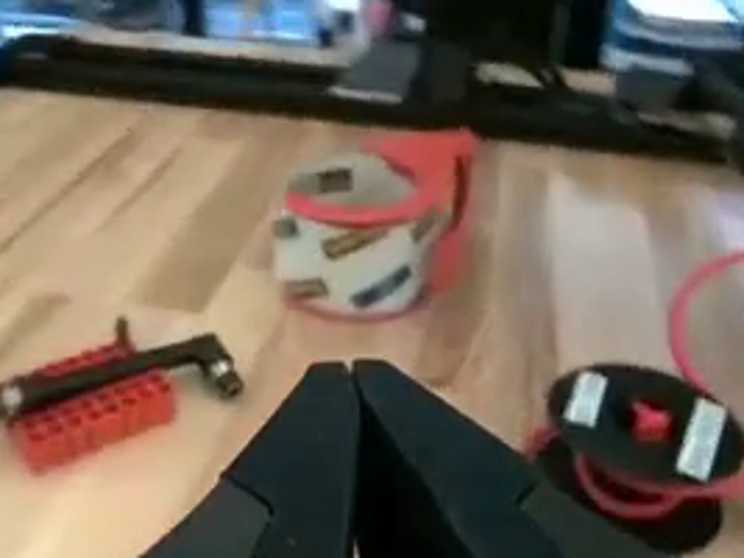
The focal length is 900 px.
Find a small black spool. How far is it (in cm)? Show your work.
Position in the image: (636, 458)
Edge pixels: (549, 390), (700, 485)
Size in the image = sqrt((700 - 549)**2 + (485 - 390)**2) = 178 px
Physical size ~ 6.0 cm
Depth = focal length * physical size / size in the image = 900 * 6.0 / 178 = 30.3 cm
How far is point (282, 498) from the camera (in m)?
0.067
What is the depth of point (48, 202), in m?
0.557
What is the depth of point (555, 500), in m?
0.067
